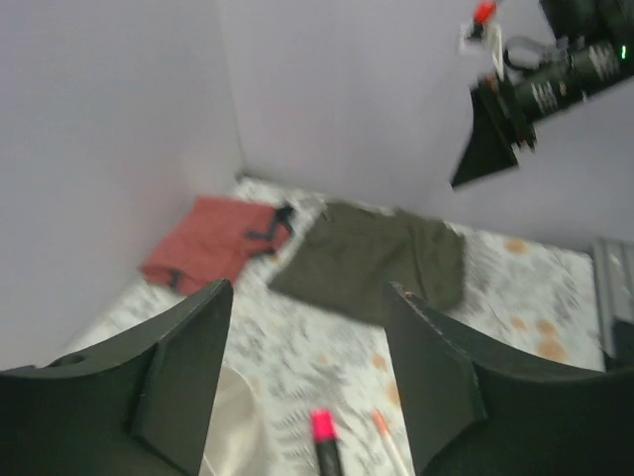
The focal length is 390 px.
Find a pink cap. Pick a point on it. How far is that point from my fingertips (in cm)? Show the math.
Where the fingertips would meet: at (305, 288), depth ≈ 14.9 cm
Pink cap: at (322, 425), depth ≈ 45.7 cm
Forward = object depth − fingertip depth = 45.7 − 14.9 = 30.8 cm
Right of the fingertips ≈ 1.7 cm
Down from the fingertips ≈ 19.9 cm
Straight-line distance = √(forward² + right² + down²) = √(30.8² + 1.7² + 19.9²) = 36.7 cm
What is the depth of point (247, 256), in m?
0.69
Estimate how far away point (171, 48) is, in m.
0.65
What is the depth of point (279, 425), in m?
0.47
